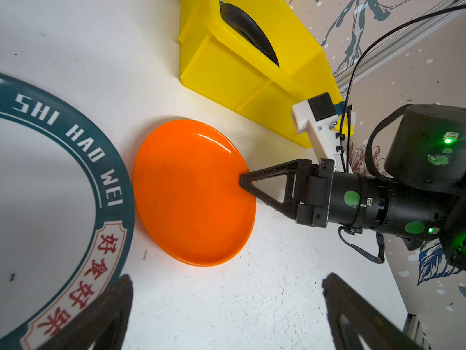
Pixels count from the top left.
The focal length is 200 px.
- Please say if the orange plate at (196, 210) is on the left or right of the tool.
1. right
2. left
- 2. left
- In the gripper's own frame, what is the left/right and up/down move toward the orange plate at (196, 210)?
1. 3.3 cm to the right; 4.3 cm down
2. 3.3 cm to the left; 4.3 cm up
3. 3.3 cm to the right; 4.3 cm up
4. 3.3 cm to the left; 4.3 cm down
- 4. 3.3 cm to the left; 4.3 cm down
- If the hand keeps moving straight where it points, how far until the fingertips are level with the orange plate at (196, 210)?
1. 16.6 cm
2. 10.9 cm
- 2. 10.9 cm
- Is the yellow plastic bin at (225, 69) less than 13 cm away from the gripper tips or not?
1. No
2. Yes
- 1. No
